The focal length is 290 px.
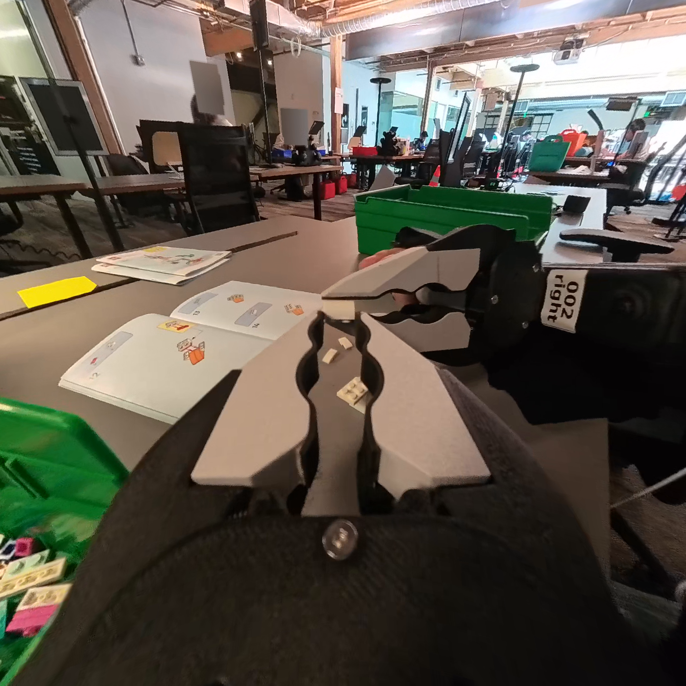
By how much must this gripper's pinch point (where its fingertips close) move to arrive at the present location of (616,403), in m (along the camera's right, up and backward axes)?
(0.235, -0.067, -0.096)

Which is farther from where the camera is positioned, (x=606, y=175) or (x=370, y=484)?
(x=606, y=175)

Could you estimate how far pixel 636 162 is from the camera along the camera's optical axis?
302.4 cm

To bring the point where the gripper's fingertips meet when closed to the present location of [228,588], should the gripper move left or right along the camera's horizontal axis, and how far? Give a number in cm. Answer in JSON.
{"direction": "left", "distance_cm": 1.8}

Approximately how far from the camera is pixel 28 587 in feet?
0.435

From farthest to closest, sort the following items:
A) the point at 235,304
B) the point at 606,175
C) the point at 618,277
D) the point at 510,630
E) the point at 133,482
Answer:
the point at 606,175, the point at 235,304, the point at 618,277, the point at 133,482, the point at 510,630

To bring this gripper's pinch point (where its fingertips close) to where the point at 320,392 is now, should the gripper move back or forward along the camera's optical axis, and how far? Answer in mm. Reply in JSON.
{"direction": "forward", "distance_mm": 97}

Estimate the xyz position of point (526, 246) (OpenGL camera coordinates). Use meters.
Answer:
(0.121, 0.063, -0.189)

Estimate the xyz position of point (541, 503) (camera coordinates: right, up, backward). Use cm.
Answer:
(4.1, -3.3, -5.9)

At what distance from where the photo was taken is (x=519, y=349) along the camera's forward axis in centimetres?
25.6

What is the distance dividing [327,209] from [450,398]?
5278mm

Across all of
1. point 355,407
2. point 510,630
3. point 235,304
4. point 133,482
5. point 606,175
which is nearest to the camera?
point 510,630

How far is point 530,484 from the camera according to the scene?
0.063 meters

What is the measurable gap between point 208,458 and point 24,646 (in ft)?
0.497

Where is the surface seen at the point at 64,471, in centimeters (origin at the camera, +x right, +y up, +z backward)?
(-10.4, -4.8, -10.8)

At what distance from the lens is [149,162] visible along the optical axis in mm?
2163

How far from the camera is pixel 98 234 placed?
11.218 ft

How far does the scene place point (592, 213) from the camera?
1.191 m

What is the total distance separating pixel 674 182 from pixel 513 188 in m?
3.808

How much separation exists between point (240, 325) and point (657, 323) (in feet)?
1.077

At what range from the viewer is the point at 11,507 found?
13.4 cm

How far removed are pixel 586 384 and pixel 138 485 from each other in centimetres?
31.1

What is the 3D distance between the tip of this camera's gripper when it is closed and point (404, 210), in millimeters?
379

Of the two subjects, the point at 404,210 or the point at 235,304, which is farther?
the point at 404,210

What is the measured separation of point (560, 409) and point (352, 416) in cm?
17.9

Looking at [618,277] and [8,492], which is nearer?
[8,492]

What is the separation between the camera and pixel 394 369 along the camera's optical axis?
96 mm
